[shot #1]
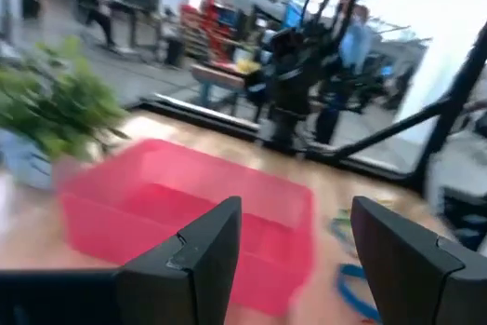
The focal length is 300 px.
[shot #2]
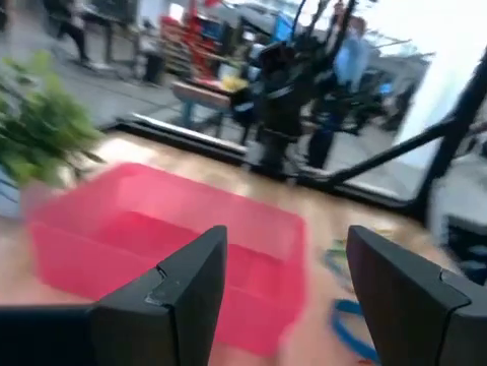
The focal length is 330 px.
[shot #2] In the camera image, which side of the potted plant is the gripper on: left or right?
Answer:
right
